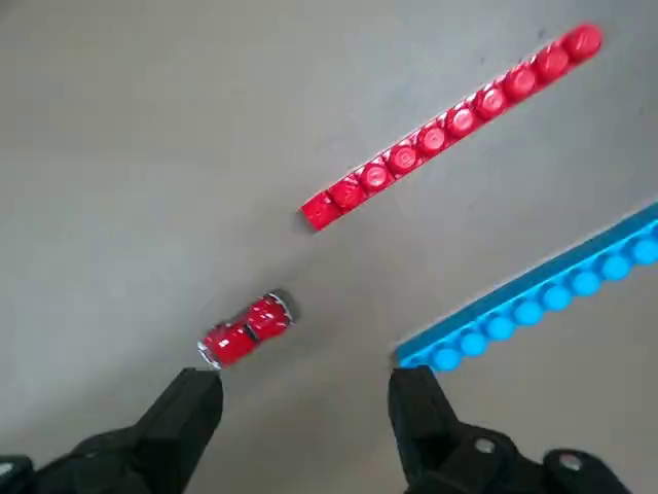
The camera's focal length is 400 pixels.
<question>Give me the signed offset of the toy car from the camera along each of the axes x right, y down, z forward, in mm.</question>
<answer>(-104, 94, 434)</answer>
